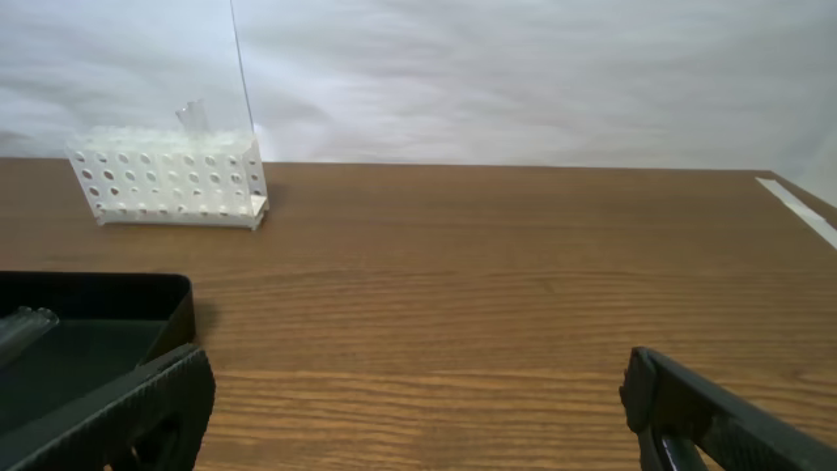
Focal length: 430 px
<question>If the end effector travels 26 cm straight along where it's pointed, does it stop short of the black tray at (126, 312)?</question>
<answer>No.</answer>
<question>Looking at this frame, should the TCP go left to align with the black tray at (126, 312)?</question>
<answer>Yes.</answer>
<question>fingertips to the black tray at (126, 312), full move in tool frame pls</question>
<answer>Left 23.5 cm / down 13.7 cm / forward 19.3 cm.</answer>
